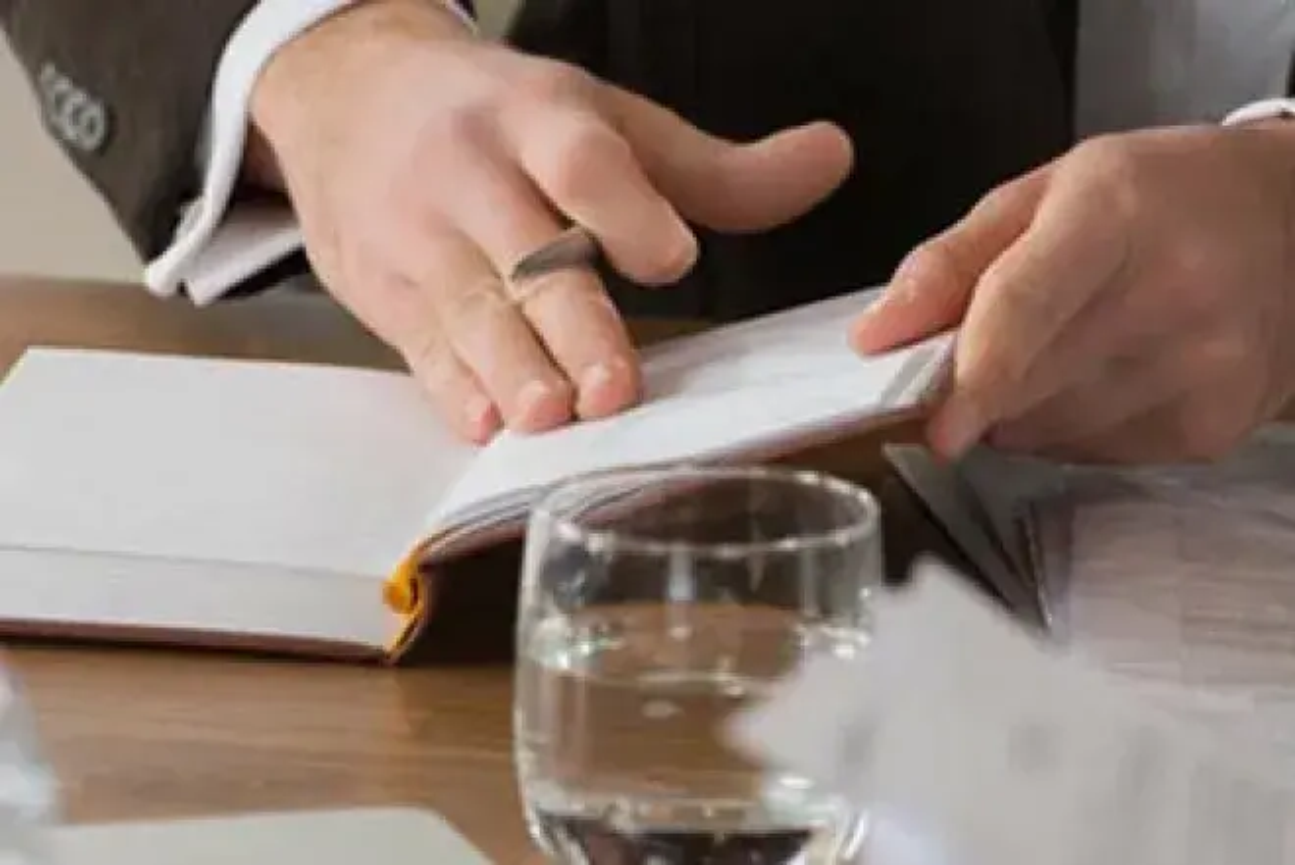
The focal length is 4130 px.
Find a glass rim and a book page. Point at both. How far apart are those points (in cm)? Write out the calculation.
Glass rim: pixel (711, 550), depth ≈ 85.6 cm
Book page: pixel (719, 401), depth ≈ 105.6 cm
Offset in the image plane ≈ 3.3 cm
Depth offset = 105.6 - 85.6 = 20.0 cm
Total distance = √(offset in the image plane² + depth offset²) = √(3.3² + 20.0²) = 20.3 cm
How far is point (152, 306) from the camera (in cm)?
134.3
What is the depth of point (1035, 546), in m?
1.065
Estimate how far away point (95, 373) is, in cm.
117.5
